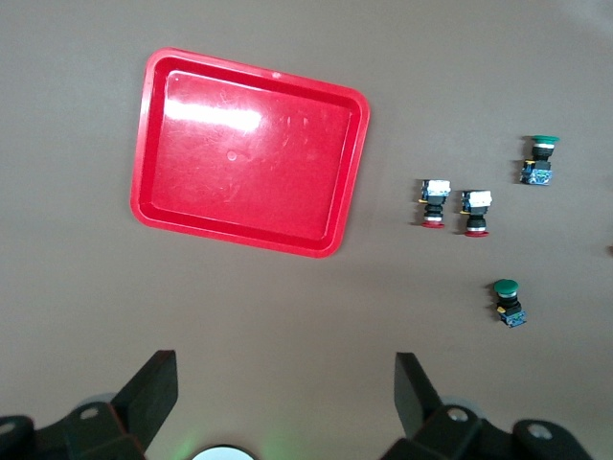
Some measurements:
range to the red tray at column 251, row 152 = 23.1 inches
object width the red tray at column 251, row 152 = 13.2 inches
